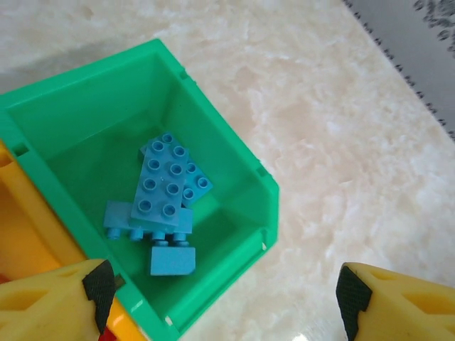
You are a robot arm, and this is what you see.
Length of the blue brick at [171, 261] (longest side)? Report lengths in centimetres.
About 3.1 centimetres.
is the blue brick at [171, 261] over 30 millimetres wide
nope
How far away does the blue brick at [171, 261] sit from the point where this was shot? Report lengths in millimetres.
Roughly 200 millimetres.
